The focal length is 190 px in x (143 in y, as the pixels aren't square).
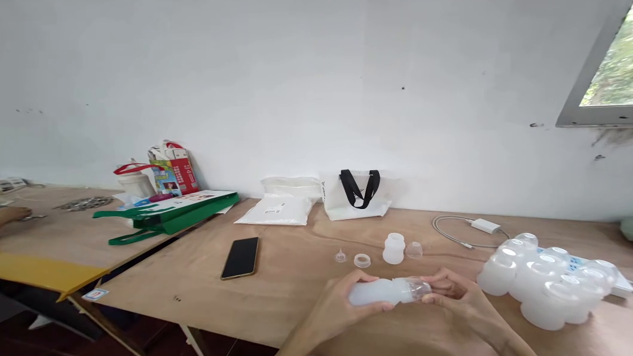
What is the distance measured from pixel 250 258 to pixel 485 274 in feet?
1.872

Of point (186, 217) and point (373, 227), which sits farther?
point (186, 217)

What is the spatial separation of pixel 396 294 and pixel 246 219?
59.3cm

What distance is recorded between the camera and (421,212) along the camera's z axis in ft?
2.388

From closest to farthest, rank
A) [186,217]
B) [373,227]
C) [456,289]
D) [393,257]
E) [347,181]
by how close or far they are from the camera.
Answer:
[456,289] → [393,257] → [347,181] → [373,227] → [186,217]

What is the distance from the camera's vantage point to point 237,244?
1.982 feet

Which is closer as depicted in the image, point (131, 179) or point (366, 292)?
point (366, 292)

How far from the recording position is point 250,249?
1.920ft

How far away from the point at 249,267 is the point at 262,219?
234 millimetres

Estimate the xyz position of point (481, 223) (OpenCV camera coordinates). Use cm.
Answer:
(57.3, 20.7, 61.5)

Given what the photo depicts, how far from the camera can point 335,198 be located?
684 mm

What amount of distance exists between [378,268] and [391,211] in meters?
0.347

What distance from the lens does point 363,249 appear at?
0.552 metres

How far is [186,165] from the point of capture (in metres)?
0.956

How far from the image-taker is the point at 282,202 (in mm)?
805

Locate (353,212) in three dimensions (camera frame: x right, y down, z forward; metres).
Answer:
(0.141, 0.171, 0.703)

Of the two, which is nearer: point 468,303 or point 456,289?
point 468,303

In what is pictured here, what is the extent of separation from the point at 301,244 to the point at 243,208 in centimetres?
41.6

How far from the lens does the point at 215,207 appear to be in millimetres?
841

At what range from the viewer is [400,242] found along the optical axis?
47.0 cm

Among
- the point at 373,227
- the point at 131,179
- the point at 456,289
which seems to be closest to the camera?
the point at 456,289

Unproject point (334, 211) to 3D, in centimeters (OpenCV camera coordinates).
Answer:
(7.0, 17.0, 71.6)

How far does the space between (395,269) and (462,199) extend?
49.7 cm
